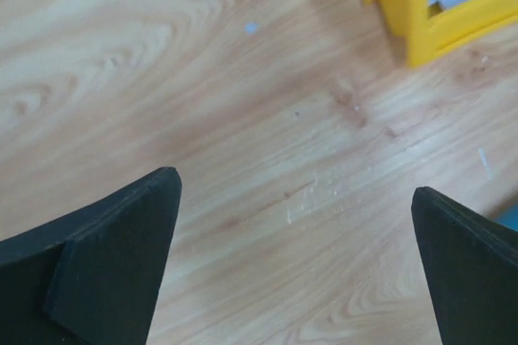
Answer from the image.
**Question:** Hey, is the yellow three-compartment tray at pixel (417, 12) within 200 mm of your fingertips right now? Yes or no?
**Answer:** Yes.

